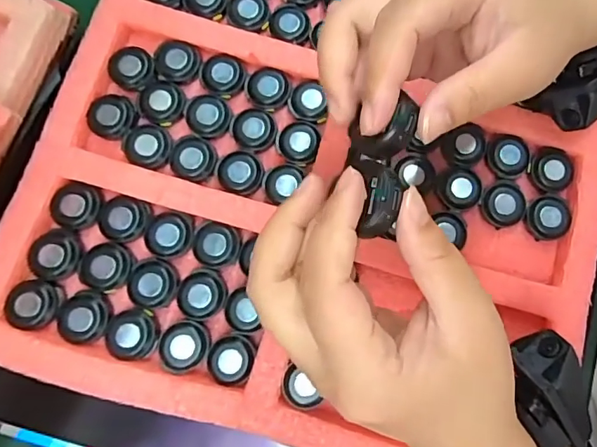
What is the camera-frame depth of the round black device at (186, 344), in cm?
28.6
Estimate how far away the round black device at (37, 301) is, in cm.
28.6
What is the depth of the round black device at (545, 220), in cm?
31.5
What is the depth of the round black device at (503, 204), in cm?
31.6
